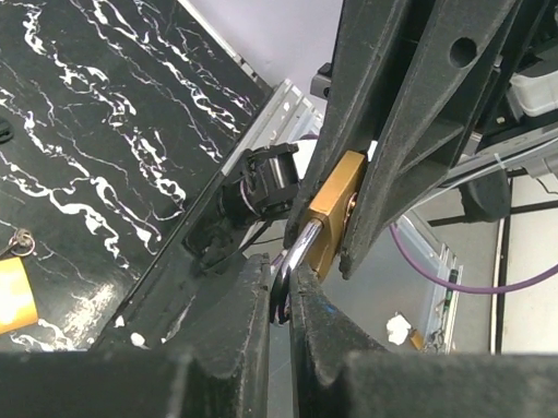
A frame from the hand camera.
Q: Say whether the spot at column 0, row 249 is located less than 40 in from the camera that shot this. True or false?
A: true
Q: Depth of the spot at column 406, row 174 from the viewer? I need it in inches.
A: It's 7 in away.
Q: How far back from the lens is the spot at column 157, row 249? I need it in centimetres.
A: Depth: 57 cm.
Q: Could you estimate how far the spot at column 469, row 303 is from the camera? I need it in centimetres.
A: Looks like 254 cm.
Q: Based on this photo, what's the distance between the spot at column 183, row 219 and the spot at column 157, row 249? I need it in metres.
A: Around 0.06 m.
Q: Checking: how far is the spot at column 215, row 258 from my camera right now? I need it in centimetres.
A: It's about 62 cm away.
